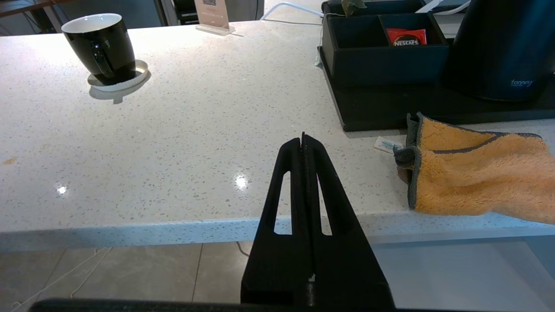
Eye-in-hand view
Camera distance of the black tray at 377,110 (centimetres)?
36.2 centimetres
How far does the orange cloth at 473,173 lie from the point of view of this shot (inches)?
10.2 inches
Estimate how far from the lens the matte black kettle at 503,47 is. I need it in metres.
0.350 metres
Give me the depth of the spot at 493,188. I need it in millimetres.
251 millimetres
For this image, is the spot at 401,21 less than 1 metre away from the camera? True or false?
true
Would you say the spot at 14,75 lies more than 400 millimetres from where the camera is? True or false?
true
